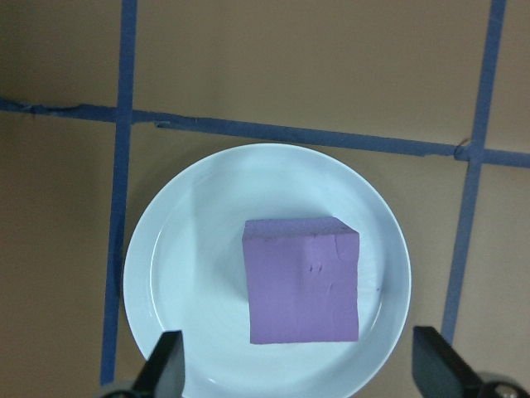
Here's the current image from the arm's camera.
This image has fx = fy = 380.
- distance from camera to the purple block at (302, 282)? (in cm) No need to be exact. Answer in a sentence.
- The purple block at (302, 282) is at a depth of 21 centimetres.
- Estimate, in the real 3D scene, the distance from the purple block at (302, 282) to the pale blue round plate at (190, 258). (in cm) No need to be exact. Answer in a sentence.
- The 3D distance between the purple block at (302, 282) and the pale blue round plate at (190, 258) comes to 9 centimetres.
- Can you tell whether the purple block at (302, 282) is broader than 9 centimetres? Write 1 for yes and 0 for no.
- 0
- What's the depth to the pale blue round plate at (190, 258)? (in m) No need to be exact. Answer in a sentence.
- Measured from the camera, the pale blue round plate at (190, 258) is 0.26 metres away.
